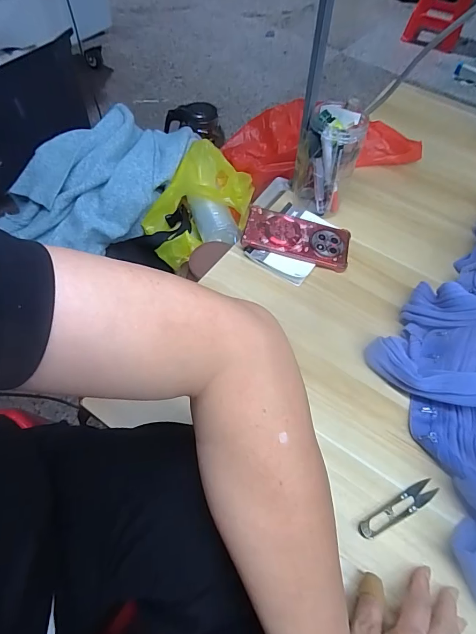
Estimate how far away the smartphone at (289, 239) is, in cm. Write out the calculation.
Opposite edges: (245, 225), (348, 253)
Actual size across the line of sight: about 16.9 cm
Apparent size = sqrt((348 - 245)^2 + (253 - 225)^2) = 107 px
Focal length: about 360 px
Distance = focal length * actual size / apparent size = 360 * 16.9 / 107 = 56.9 cm
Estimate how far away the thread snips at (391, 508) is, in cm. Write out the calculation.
Opposite edges: (361, 537), (436, 487)
Actual size across the line of sight: about 9.6 cm
Apparent size = sqrt((436 - 361)^2 + (537 - 487)^2) = 90 px
Distance = focal length * actual size / apparent size = 360 * 9.6 / 90 = 38.4 cm
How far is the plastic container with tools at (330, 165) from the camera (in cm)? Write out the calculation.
Opposite edges: (347, 104), (307, 208)
Actual size across the line of sight: about 17.9 cm
Apparent size = sqrt((347 - 307)^2 + (208 - 104)^2) = 111 px
Distance = focal length * actual size / apparent size = 360 * 17.9 / 111 = 58.1 cm
